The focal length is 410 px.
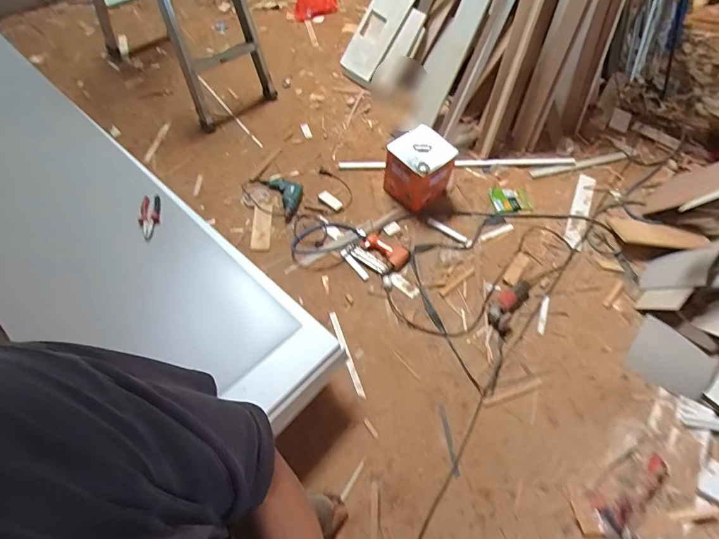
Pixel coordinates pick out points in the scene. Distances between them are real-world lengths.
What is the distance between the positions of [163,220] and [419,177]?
1.04 m

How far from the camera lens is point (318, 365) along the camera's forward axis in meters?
1.19

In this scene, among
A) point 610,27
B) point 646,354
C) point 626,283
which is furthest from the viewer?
point 610,27

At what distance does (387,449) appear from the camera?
132.0cm

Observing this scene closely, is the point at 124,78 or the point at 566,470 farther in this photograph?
the point at 124,78

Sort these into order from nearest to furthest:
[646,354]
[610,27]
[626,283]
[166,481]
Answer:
[166,481]
[646,354]
[626,283]
[610,27]

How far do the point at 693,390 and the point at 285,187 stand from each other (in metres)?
1.78

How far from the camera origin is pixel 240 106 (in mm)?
2312

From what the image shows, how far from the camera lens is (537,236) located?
5.970ft

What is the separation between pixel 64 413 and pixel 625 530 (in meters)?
1.48

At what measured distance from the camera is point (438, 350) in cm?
151.8

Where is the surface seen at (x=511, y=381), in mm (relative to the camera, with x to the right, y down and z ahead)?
(546, 401, 1462)

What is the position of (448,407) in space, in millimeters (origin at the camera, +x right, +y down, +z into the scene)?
(305, 475, 1399)

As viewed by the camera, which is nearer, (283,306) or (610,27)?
(283,306)

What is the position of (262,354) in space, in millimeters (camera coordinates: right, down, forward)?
(-300, 265, 1267)

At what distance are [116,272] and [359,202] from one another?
1.04 m

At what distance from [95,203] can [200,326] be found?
572mm

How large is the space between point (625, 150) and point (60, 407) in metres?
2.59

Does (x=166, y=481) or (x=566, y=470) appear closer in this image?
(x=166, y=481)

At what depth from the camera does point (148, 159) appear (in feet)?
6.88

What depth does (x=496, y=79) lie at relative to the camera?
80.06 inches

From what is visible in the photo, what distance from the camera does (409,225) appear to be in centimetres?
185.8

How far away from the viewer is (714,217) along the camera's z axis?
171.1 cm
